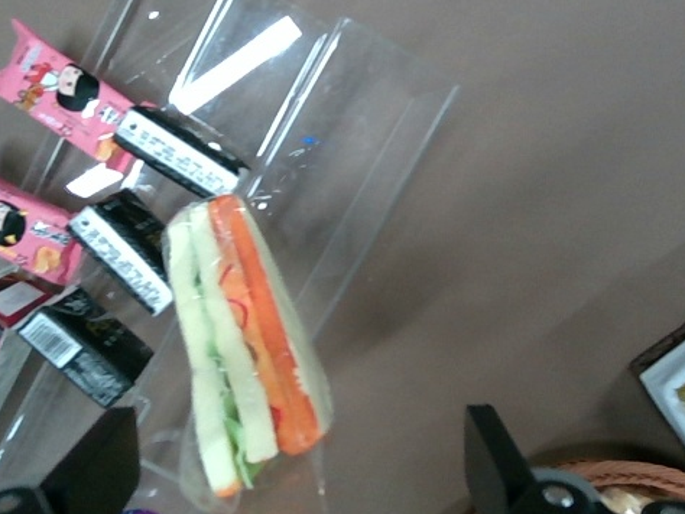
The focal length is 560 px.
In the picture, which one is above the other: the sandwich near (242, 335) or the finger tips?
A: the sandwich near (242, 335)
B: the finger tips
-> A
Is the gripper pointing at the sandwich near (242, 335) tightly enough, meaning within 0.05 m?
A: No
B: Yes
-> B
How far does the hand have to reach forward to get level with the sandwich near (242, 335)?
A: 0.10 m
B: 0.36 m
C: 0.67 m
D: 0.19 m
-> A
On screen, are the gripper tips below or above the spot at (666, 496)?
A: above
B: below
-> A
